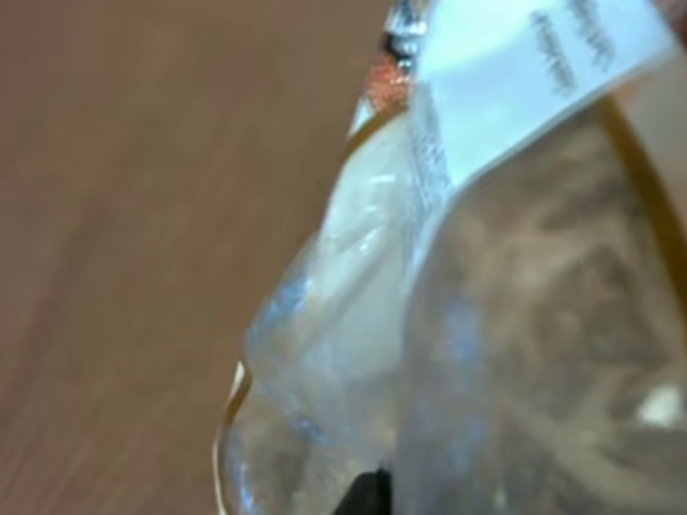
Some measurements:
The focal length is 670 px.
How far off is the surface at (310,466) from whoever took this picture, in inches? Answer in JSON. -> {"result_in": 8.2}
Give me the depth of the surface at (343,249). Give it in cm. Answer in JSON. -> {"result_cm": 19.1}
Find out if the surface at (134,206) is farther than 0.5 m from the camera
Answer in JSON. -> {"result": false}
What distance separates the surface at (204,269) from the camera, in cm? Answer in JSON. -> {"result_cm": 22.5}
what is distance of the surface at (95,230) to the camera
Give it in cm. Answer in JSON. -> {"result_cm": 25.3}
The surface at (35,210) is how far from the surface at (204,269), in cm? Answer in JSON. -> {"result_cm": 8.7}
